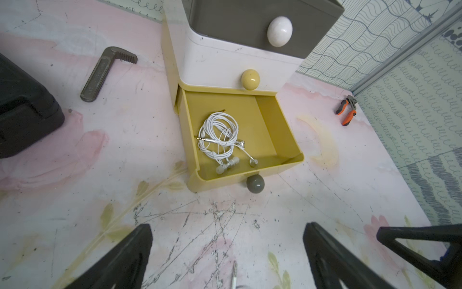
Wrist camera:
[request] Which of these is closer to the viewer: the grey knob at x=255, y=183 or the white knob at x=279, y=29?
a) the grey knob b) the white knob
[reply] b)
[request] Roughly how far is the grey knob at x=255, y=183 from the white knob at x=279, y=29 in the actual scene?
a) 13.1 cm b) 19.1 cm c) 9.0 cm
[reply] b)
[request] How much jaw opening does the white knob at x=279, y=29 require?
a) 4.6 cm b) 12.2 cm c) 2.8 cm d) 7.5 cm
[reply] c)
